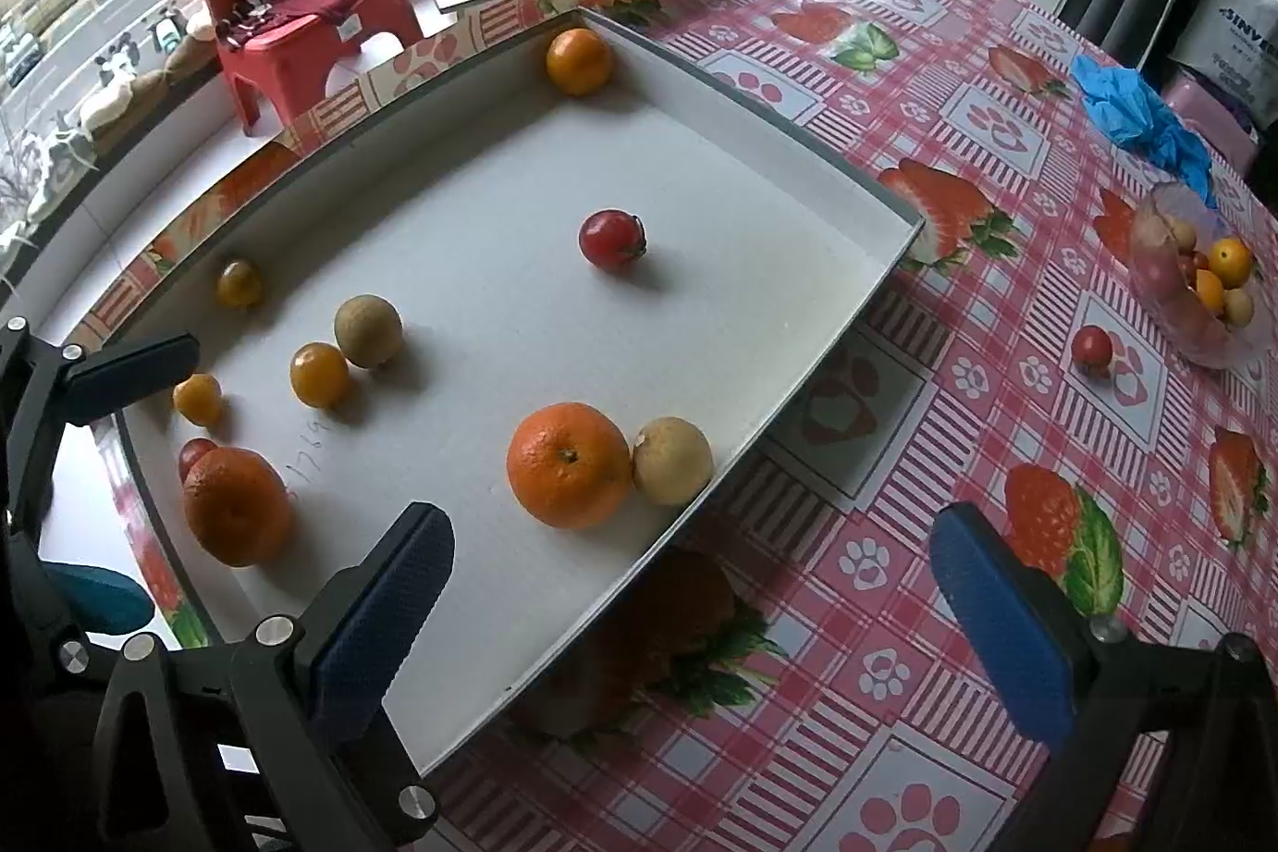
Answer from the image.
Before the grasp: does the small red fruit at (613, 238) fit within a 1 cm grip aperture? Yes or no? no
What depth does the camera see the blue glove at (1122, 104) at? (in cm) Close to 34.1 cm.
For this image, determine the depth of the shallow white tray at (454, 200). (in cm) That's 23.1 cm.
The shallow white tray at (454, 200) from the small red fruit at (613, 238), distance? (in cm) approx 8.3 cm
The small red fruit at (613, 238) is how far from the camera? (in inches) Its depth is about 8.2 in.
